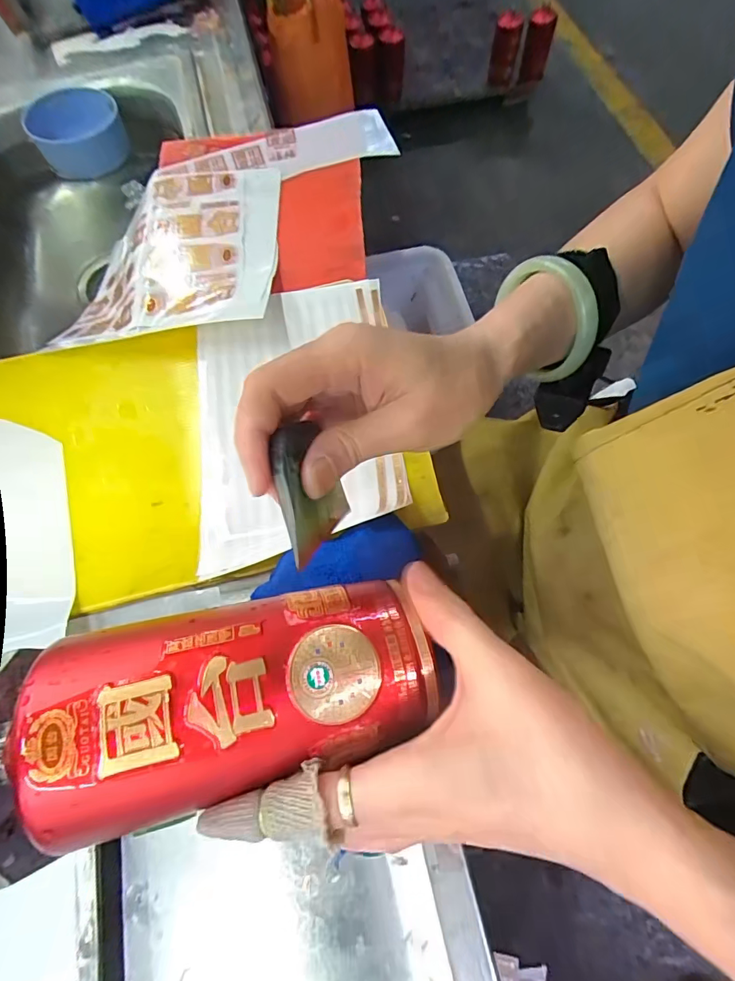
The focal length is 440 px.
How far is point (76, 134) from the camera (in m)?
0.55
